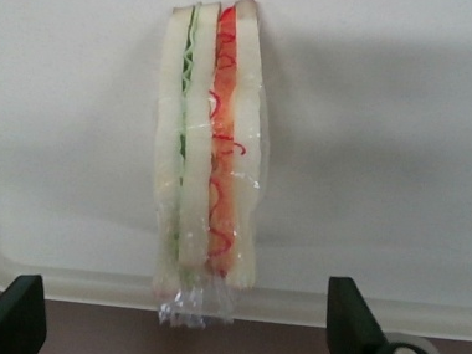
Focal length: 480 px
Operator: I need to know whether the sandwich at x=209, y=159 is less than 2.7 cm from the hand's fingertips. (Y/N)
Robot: N
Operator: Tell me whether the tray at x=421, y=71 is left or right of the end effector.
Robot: right
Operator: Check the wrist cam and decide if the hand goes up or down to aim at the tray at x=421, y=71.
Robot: up
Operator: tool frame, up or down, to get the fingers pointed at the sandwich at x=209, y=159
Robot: up
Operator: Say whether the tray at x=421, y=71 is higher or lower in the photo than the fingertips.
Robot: higher
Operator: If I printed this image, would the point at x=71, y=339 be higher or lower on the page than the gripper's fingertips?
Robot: lower
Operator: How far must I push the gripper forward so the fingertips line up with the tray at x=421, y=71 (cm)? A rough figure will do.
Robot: 11
